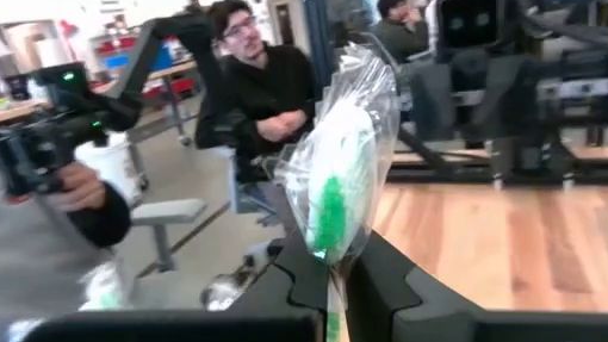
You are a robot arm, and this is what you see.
In this picture, how far from the camera is the point at [86, 188] in centimetres? A rough figure will do. Don't use digits. -> sixty-six centimetres
Which of the wrapper seen at [330, 262] and the point at [440, 126] is at the front, depth-wise? -> the wrapper seen at [330, 262]
Length of the straight line joining the wrapper seen at [330, 262] and the point at [466, 4] in centimetres? A rough figure will do. Don't use digits. -> twenty-seven centimetres
What's the depth of the point at [509, 268] in this frame in centimetres? A rough figure will do. Don't use digits. -> fifty centimetres
At what distance from the camera does the point at [585, 186] appear in centimetres? A rough figure will do. Don't use digits. -> sixty-six centimetres
For the point at [51, 122] and the point at [466, 4], whose distance to the camera is larger? -> the point at [51, 122]
the depth at the point at [456, 255] in centimetres? A rough figure will do. Don't use digits. -> fifty-five centimetres
